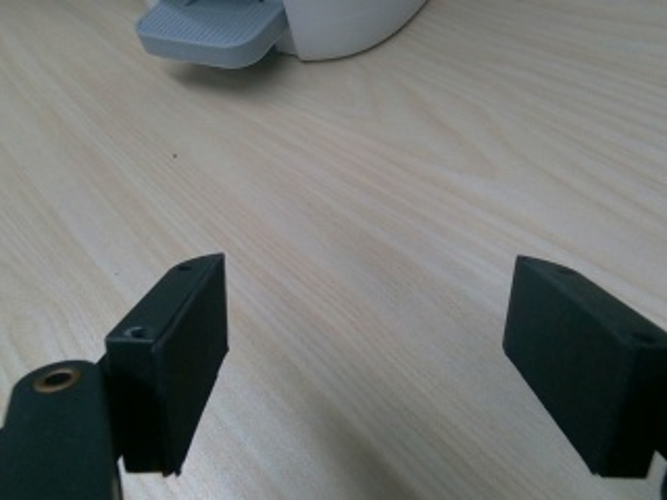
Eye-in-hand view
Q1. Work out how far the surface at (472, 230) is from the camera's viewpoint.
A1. Approx. 16.3 cm

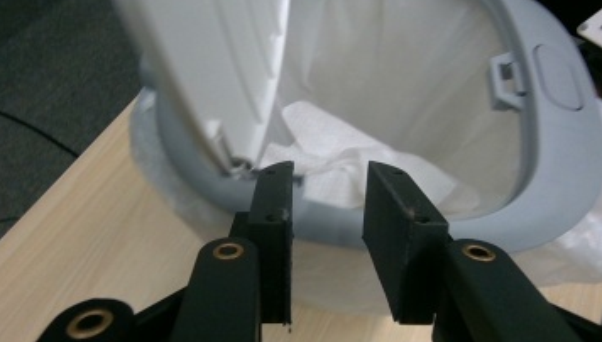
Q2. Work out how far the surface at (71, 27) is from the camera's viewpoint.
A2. Approx. 148.4 cm

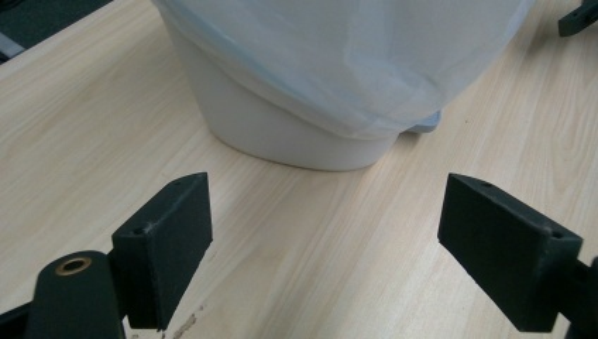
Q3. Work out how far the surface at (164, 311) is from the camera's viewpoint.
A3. Approx. 7.1 cm

